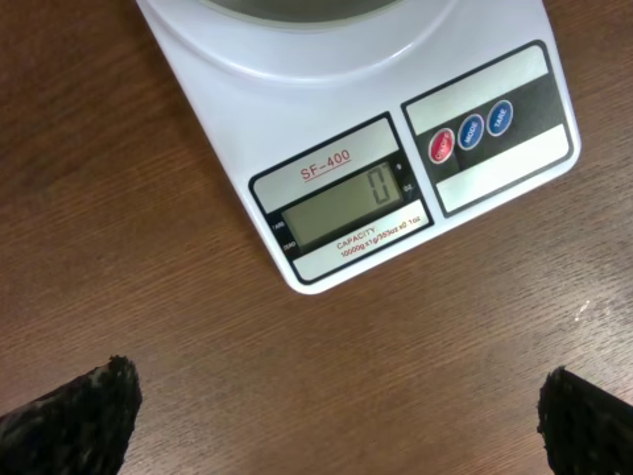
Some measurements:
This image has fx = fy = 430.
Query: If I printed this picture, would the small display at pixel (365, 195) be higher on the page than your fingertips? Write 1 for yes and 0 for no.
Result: 1
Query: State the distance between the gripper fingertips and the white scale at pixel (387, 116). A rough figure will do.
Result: 123 mm
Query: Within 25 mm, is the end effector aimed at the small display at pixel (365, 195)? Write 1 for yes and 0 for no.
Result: 1
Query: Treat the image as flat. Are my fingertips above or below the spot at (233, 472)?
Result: above
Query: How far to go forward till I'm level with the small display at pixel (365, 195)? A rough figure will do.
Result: 109 mm
